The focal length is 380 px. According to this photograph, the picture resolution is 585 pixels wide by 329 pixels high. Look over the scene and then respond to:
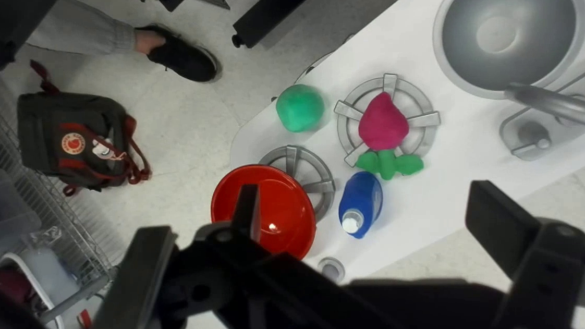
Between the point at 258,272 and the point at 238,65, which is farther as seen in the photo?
the point at 238,65

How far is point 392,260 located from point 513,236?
49.5 cm

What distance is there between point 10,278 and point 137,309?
1361mm

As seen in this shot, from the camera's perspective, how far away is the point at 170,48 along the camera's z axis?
40.73 inches

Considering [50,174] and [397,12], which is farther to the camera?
[50,174]

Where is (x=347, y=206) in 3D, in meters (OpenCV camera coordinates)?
(0.071, 0.054, 0.492)

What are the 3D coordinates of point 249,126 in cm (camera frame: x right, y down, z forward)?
(-7.0, -6.1, 61.9)

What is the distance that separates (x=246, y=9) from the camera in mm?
1035

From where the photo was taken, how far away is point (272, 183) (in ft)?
1.841

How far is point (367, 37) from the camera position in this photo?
538mm

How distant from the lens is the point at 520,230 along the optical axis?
126mm

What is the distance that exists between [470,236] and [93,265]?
47.39 inches

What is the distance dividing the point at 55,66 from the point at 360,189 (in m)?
1.203

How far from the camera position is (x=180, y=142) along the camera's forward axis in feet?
3.912

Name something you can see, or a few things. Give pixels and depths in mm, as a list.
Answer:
- basin [440, 37]: 512 mm
- nozzle [568, 106]: 356 mm

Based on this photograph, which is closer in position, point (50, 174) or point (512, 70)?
point (512, 70)

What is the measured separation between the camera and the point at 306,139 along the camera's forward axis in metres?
0.587

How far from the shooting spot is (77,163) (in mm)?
1190
